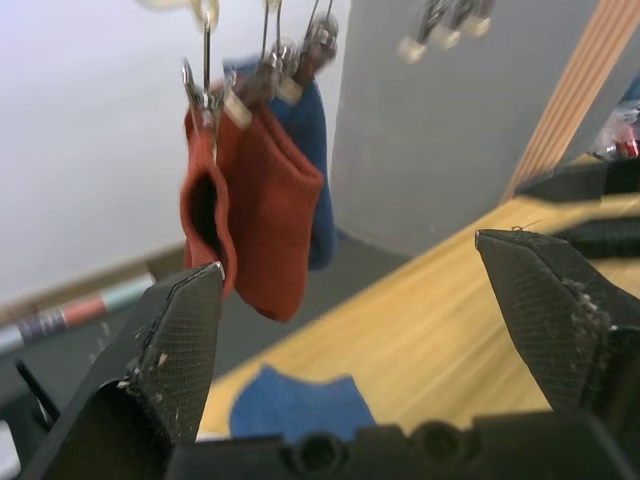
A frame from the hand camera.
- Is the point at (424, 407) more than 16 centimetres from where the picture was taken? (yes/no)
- yes
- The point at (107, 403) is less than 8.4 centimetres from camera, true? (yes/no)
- yes
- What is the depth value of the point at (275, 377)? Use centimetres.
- 29.6 centimetres
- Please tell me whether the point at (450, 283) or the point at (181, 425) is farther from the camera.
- the point at (450, 283)
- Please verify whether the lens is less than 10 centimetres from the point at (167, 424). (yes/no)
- yes
